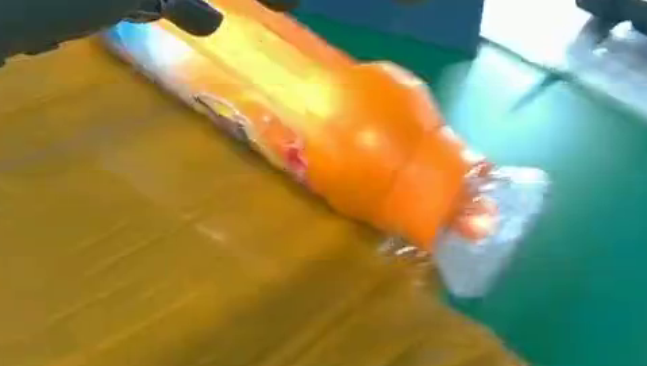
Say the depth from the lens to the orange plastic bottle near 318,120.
25.5 cm
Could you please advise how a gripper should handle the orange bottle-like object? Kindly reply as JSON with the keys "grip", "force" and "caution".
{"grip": "around the middle of the body", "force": "gentle but firm", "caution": "avoid squeezing hard enough to dent it or pulling on the clear end"}
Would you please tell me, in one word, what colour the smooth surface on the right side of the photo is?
Green
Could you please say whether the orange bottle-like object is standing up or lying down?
Lying down
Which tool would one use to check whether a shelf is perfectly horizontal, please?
A spirit level
